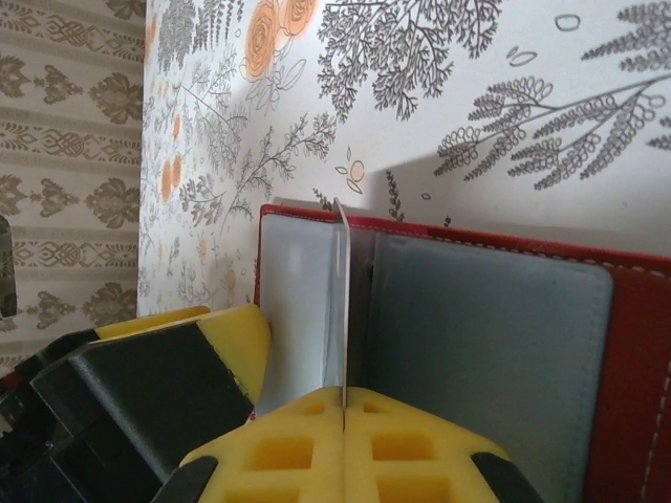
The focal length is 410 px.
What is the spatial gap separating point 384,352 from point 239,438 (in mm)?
58

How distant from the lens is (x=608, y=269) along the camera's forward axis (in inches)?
2.80

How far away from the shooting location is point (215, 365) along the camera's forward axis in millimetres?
136

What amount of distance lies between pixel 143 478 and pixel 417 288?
102 mm

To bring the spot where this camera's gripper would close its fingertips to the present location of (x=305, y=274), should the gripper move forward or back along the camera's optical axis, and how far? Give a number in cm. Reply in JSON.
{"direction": "forward", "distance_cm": 5.1}

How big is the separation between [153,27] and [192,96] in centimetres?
21.8

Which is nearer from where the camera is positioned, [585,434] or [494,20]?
[585,434]

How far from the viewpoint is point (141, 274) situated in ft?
1.593

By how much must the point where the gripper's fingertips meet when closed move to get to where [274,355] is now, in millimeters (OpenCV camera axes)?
(-27, 7, 72)

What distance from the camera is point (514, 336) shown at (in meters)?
0.084

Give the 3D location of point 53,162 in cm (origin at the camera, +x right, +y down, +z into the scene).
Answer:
(-35.9, -11.1, 51.0)

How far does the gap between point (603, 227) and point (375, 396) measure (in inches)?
2.14

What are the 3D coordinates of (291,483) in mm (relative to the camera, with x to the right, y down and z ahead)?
(-7, 33, 58)

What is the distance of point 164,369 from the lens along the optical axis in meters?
0.126

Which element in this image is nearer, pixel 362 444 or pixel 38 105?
pixel 362 444

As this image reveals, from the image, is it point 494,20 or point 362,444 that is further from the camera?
point 494,20

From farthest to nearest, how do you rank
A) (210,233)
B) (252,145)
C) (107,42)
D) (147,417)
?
(107,42) → (210,233) → (252,145) → (147,417)

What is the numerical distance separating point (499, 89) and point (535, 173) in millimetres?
23

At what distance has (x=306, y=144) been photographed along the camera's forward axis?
0.167 metres

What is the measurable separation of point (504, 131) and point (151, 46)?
19.25 inches

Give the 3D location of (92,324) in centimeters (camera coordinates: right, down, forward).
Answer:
(-33.0, 9.8, 54.4)

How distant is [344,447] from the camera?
2.55 inches

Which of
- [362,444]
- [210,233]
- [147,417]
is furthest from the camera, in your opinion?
[210,233]

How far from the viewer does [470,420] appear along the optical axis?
93 millimetres

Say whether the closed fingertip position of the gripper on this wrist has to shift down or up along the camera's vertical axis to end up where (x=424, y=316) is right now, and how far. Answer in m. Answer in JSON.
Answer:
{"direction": "up", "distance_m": 0.019}

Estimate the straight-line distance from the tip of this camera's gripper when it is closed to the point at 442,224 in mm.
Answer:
52

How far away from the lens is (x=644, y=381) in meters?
0.066
